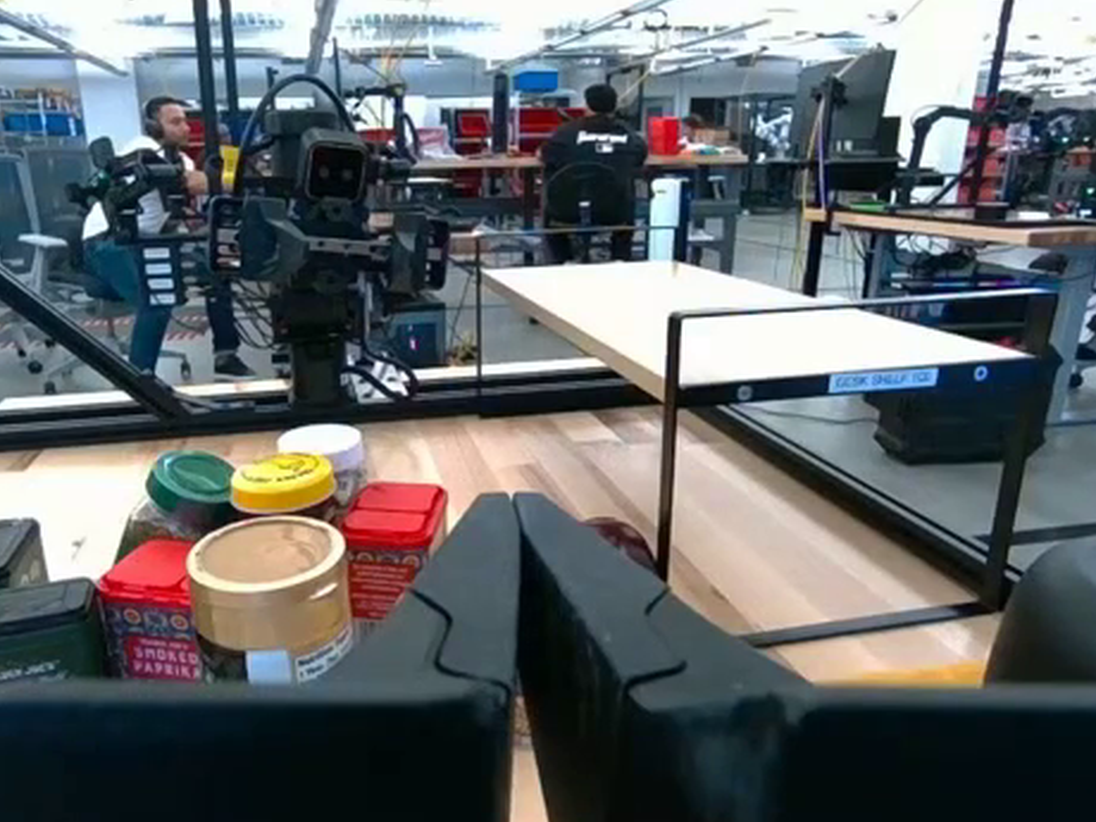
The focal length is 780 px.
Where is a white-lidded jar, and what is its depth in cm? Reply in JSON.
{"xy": [329, 439], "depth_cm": 42.5}
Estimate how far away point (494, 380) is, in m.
0.858
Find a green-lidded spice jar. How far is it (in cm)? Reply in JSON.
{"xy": [17, 637], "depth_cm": 30.9}
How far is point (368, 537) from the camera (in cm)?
38.0
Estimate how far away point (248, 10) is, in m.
4.111
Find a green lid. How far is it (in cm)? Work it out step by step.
Position in the image: (191, 475)
Edge pixels: (146, 484), (229, 477)
Size in pixels = √((229 - 146)² + (484 - 477)²) = 83 px
Actual size ≈ 3.9 cm
Distance = focal length · actual size / size in pixels = 780 · 3.9 / 83 = 36.7 cm
